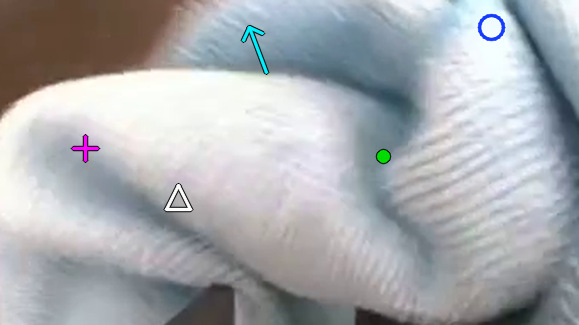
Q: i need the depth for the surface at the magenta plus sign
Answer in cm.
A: The surface at the magenta plus sign appears at a camera distance of 9.7 centimeters.
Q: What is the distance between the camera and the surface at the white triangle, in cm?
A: Seen from the camera, the surface at the white triangle lies at a depth of 9.2 centimeters.
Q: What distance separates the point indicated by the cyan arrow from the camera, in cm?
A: In this image, the depth of the point indicated by the cyan arrow is roughly 9.9 centimeters.
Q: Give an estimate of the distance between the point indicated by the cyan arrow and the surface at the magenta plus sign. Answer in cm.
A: The actual distance between the point indicated by the cyan arrow and the surface at the magenta plus sign is close to 3.6 centimeters.
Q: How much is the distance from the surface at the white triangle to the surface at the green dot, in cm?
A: As the crow flies, the surface at the white triangle to the surface at the green dot is 3.4 centimeters.
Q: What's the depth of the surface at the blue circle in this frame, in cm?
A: The surface at the blue circle has a depth from the camera of 8.4 centimeters.
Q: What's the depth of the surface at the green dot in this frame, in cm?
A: In this image, the depth of the surface at the green dot is roughly 8.7 centimeters.
